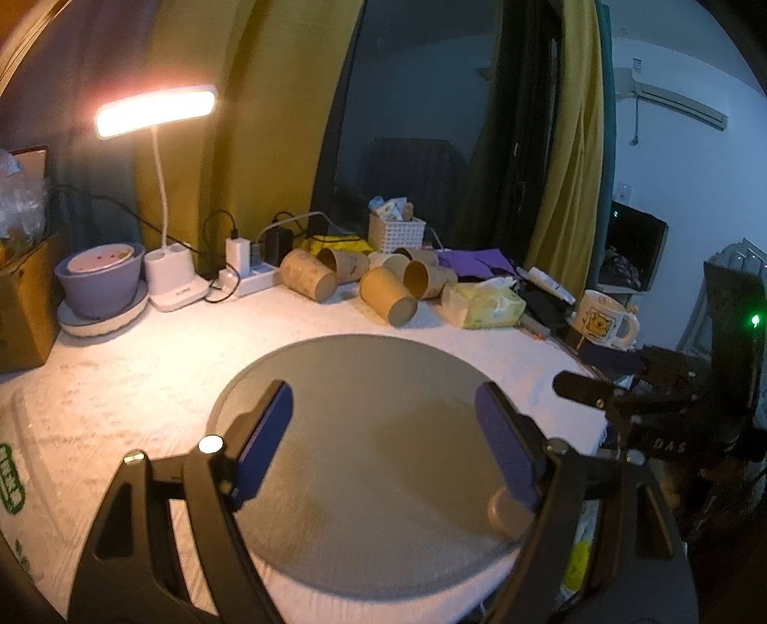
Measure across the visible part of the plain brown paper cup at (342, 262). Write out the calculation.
Physical span: about 6.0 cm
Edge pixels: (339, 284), (344, 250)
Apparent span = sqrt((344 - 339)^2 + (284 - 250)^2) = 34 px
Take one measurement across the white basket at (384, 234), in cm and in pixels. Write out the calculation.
Physical span: about 11.6 cm
Edge pixels: (369, 232), (422, 237)
Apparent span = sqrt((422 - 369)^2 + (237 - 232)^2) = 53 px
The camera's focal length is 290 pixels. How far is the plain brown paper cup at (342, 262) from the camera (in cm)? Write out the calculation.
Distance from the camera = focal length * physical span / apparent span = 290 * 6.0 / 34 = 51.2 cm
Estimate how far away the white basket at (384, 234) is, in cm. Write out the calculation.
Distance from the camera = focal length * physical span / apparent span = 290 * 11.6 / 53 = 63.5 cm
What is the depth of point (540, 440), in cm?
7.5
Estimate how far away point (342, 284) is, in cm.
54.1
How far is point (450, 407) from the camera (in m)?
0.287
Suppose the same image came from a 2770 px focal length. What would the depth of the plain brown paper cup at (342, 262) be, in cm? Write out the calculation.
Distance from the camera = focal length * physical span / apparent span = 2770 * 6.0 / 34 = 488.8 cm
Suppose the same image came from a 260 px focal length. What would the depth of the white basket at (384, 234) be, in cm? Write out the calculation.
Distance from the camera = focal length * physical span / apparent span = 260 * 11.6 / 53 = 56.9 cm
